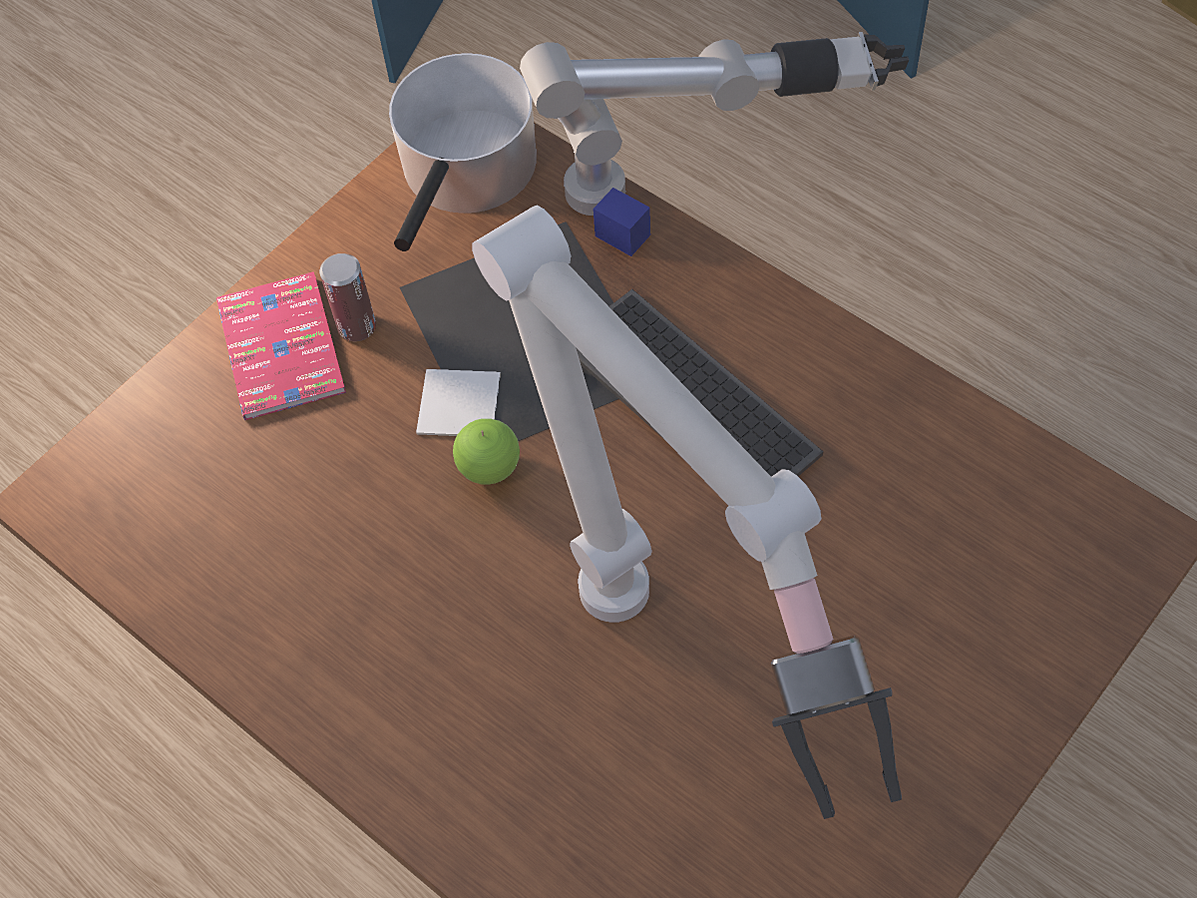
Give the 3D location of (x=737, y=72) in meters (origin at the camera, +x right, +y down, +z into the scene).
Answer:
(0.189, -0.511, 2.209)

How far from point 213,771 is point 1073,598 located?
154.4cm

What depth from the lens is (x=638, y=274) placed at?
2.25 m

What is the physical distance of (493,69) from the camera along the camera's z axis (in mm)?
2328

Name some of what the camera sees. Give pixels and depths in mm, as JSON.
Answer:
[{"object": "block", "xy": [621, 222], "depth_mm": 2218}, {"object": "tile", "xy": [456, 400], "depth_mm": 2147}]

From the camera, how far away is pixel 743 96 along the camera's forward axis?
2.24 metres

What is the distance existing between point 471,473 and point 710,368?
351 mm

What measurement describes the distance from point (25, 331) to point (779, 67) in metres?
1.80

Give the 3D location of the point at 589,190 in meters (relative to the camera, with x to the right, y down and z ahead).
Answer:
(-0.013, -0.363, 2.279)

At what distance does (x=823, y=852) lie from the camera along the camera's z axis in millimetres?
1822

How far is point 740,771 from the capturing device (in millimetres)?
1874

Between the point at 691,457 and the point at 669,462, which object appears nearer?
the point at 691,457

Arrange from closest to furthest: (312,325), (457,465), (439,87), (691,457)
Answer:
(691,457) < (457,465) < (312,325) < (439,87)

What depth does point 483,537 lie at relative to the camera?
6.715 ft

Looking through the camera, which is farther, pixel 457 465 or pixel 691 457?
pixel 457 465

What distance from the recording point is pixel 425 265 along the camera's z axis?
7.450 ft

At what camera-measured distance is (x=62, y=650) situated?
2.94m

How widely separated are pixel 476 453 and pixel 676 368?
0.991ft
